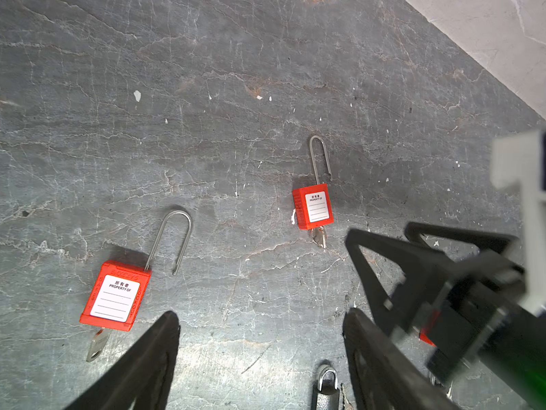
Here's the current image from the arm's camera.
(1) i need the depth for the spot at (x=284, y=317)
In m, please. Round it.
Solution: Measured from the camera, the spot at (x=284, y=317) is 0.27 m away.
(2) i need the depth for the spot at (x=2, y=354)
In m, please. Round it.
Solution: Measured from the camera, the spot at (x=2, y=354) is 0.17 m away.
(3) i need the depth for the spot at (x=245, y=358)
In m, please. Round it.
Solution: Measured from the camera, the spot at (x=245, y=358) is 0.25 m away.
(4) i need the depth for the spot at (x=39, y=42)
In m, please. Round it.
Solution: Measured from the camera, the spot at (x=39, y=42) is 0.19 m away.
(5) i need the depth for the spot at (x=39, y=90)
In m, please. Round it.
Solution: Measured from the camera, the spot at (x=39, y=90) is 0.19 m away.
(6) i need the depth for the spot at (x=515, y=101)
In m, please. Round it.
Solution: Measured from the camera, the spot at (x=515, y=101) is 0.51 m away.
